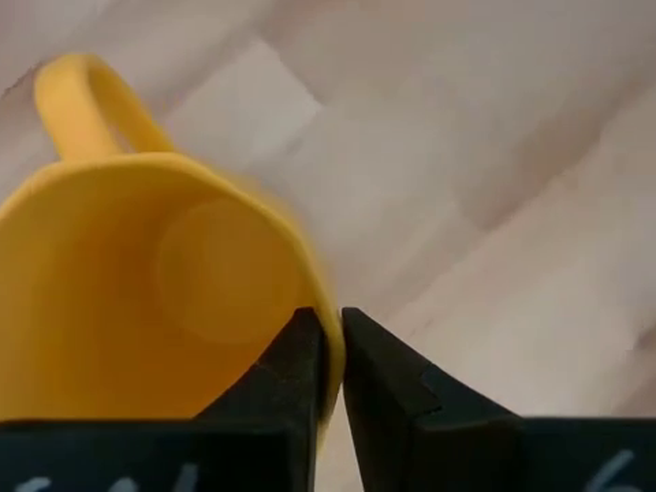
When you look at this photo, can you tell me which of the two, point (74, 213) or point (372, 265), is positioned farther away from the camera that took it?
point (372, 265)
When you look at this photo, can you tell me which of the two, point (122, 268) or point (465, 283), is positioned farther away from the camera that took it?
point (465, 283)
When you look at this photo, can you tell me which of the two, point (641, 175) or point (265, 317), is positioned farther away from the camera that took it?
point (641, 175)
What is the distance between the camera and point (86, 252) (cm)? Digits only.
12.0
